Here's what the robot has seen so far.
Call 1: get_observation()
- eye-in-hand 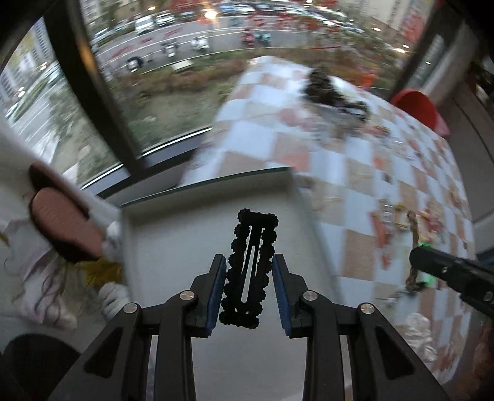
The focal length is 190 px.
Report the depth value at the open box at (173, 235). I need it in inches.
8.4 inches
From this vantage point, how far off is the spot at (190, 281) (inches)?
7.7 inches
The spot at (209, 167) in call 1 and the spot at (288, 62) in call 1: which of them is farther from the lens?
the spot at (288, 62) in call 1
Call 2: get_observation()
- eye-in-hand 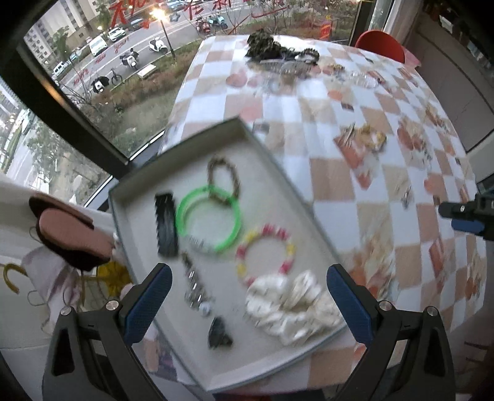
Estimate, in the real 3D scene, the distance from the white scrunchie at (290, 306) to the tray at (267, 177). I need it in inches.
6.2 inches
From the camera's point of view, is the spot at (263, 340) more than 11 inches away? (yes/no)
no
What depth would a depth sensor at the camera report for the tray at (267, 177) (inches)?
9.5 inches
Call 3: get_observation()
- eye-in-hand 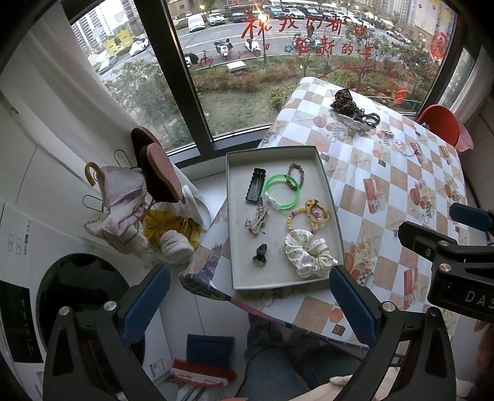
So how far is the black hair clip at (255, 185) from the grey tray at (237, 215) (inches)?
3.1 inches
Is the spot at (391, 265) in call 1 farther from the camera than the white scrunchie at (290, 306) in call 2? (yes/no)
yes
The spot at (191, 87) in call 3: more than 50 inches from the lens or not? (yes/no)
no
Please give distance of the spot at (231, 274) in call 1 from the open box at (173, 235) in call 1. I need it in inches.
4.7 inches
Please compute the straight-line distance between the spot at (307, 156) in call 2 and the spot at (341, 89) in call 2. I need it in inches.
8.0 inches
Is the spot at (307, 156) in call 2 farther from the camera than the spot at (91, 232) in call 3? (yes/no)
no
